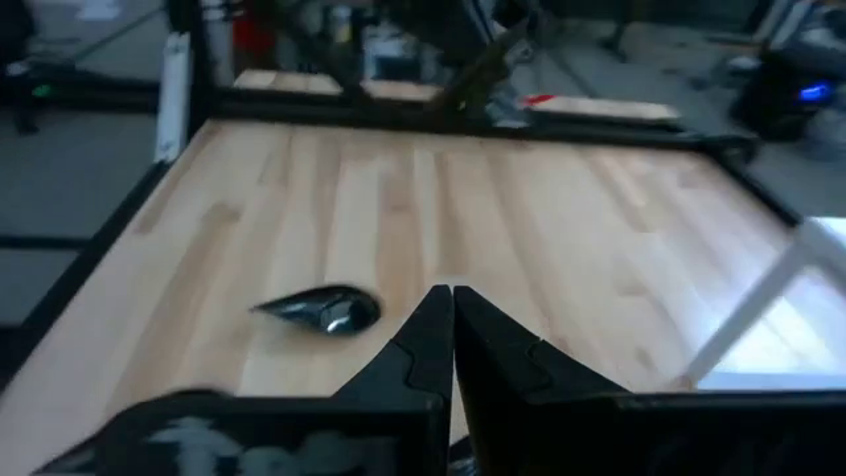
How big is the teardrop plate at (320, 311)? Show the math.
Physical size ≈ 9.2 cm
Opposite edges: (255, 310), (380, 310)
Size in the image = 380 − 255 = 125 px
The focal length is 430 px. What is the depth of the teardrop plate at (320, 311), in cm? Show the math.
Depth = focal length × physical size / size in the image = 430 × 9.2 / 125 = 31.6 cm
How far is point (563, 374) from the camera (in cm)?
6.3
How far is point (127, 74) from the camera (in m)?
0.592
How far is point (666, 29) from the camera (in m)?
4.439
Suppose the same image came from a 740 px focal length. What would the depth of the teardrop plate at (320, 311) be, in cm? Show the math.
Depth = focal length × physical size / size in the image = 740 × 9.2 / 125 = 54.5 cm
